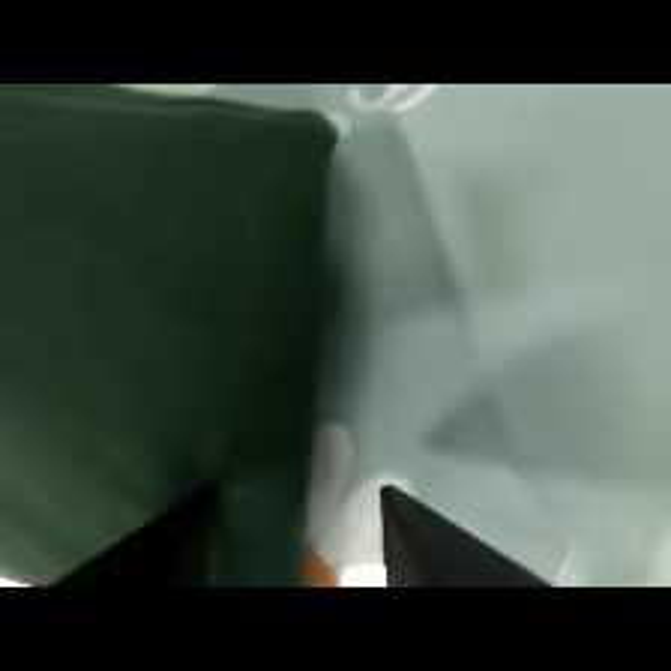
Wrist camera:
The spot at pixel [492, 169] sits one hundred thirty-nine millimetres from the camera.
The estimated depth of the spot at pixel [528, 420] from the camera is one hundred fifty-six millimetres.
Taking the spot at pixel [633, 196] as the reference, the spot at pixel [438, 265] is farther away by twenty-seven millimetres.
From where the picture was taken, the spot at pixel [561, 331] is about one hundred forty-four millimetres away.
